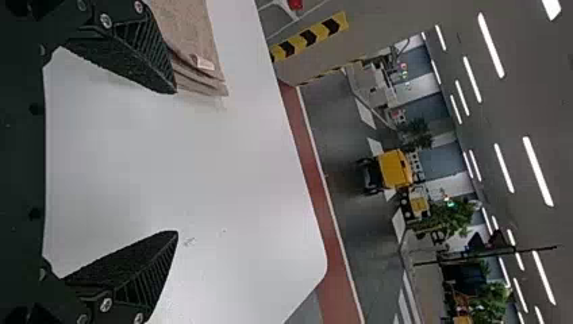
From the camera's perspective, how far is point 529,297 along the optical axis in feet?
29.075

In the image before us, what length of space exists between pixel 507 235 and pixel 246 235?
12.003 m

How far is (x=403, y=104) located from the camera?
1400.0 centimetres

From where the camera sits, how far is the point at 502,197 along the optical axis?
8.629 m

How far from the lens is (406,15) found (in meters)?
2.264

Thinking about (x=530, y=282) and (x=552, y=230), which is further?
(x=530, y=282)

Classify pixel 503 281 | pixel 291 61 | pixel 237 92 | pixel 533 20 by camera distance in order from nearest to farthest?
pixel 237 92 < pixel 291 61 < pixel 533 20 < pixel 503 281

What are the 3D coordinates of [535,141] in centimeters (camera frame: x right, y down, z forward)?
(406.4, -32.7, 482.3)

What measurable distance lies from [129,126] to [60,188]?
0.083 m

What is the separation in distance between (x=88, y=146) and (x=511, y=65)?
6186 mm

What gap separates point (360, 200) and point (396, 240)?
87.92 inches

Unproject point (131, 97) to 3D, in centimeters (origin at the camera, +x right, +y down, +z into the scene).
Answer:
(-15.5, -6.1, 28.4)

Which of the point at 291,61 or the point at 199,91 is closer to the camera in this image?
the point at 199,91

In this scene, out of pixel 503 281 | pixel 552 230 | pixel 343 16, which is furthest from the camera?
pixel 503 281

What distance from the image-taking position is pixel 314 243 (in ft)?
1.727

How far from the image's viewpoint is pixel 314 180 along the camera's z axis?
3050 mm

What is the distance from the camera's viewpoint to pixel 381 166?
4665 mm

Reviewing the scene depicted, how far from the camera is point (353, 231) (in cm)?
370.8

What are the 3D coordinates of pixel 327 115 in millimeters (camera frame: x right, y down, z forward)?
(532, -658, 4257)

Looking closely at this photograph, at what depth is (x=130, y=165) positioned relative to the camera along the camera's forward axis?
26.2 cm

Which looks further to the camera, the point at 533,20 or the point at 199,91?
the point at 533,20

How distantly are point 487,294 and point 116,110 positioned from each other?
46.157 feet

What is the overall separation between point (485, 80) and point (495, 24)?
1.840 m
